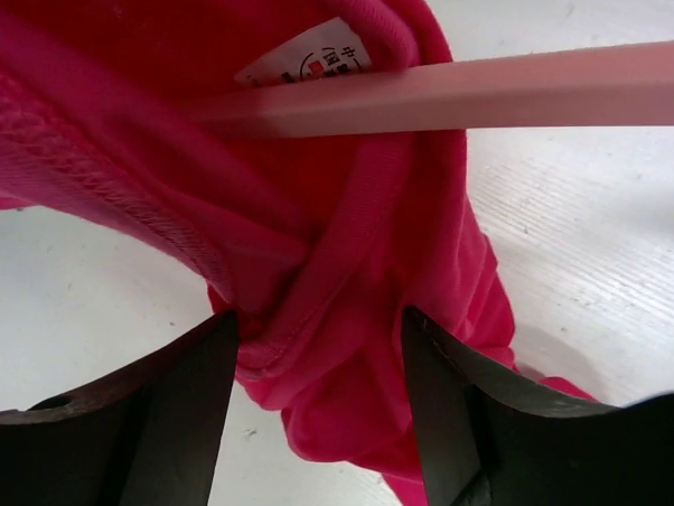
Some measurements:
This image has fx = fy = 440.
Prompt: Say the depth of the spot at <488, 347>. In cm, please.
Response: roughly 21.1 centimeters

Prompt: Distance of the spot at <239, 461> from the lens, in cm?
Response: roughly 28.0 centimeters

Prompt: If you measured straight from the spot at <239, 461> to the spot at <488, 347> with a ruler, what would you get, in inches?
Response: roughly 6.9 inches

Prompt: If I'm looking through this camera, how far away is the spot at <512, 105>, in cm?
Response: roughly 8.4 centimeters

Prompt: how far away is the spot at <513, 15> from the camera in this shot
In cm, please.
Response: roughly 24.9 centimeters

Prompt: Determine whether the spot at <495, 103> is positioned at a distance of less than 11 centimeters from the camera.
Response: yes

